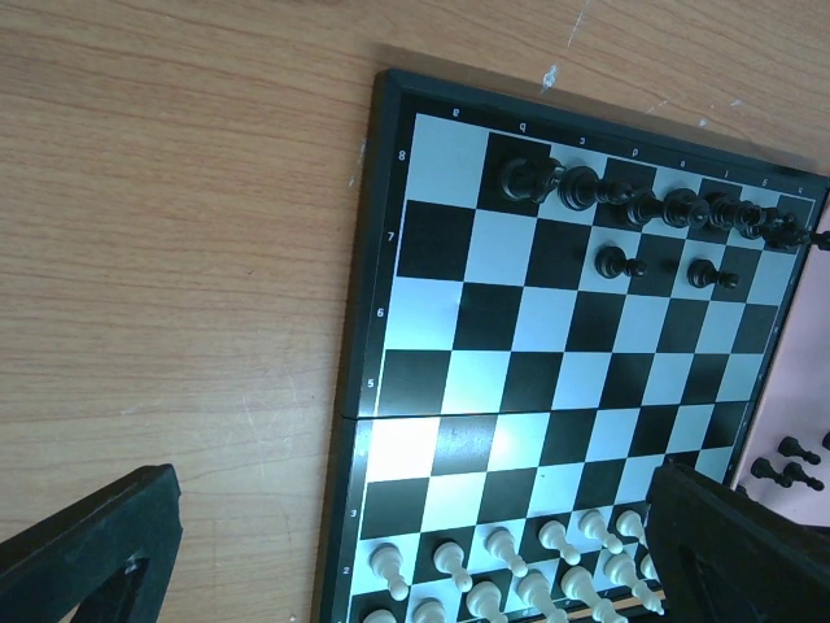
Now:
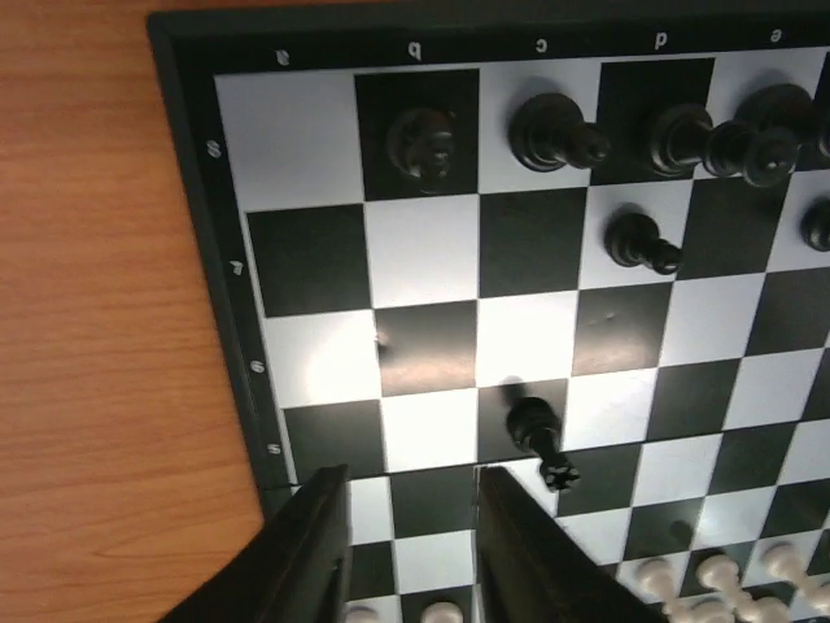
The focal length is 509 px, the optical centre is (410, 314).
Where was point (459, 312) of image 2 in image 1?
[511, 293]
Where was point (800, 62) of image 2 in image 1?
[691, 180]
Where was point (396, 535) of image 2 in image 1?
[432, 472]
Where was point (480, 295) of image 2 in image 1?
[525, 284]
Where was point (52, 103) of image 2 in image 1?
[287, 104]
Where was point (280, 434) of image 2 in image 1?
[379, 371]
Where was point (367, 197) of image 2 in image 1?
[478, 206]
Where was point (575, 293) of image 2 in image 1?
[575, 293]
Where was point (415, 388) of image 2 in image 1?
[474, 346]
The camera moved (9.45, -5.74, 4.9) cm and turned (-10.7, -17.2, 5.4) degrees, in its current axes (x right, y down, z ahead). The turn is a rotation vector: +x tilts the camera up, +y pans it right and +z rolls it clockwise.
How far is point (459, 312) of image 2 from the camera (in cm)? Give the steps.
Same point in image 1: (511, 293)
Lens distortion: small
Without the rotation = (511, 293) rotated by (10.7, 17.2, -5.4) degrees = (684, 168)
Disparity in x = 684 - 459 = 225 px
Pixels from centre = 684 - 410 = 274 px
Depth = (focal length · move right - pixels from centre · move ahead) / disparity = (509 · 9.45 - 274 · 4.9) / 225 = (4810.05 - 1342.6) / 225 = 3467.45 / 225 = 15.4 cm
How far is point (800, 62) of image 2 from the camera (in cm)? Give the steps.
Same point in image 1: (691, 180)
Lens distortion: small
Without the rotation = (691, 180) rotated by (10.7, 17.2, -5.4) degrees = (955, -29)
Disparity in x = 955 - 800 = 155 px
Pixels from centre = 955 - 410 = 545 px
Depth = (focal length · move right - pixels from centre · move ahead) / disparity = (509 · 9.45 - 545 · 4.9) / 155 = (4810.05 - 2670.5) / 155 = 2139.55 / 155 = 13.8 cm
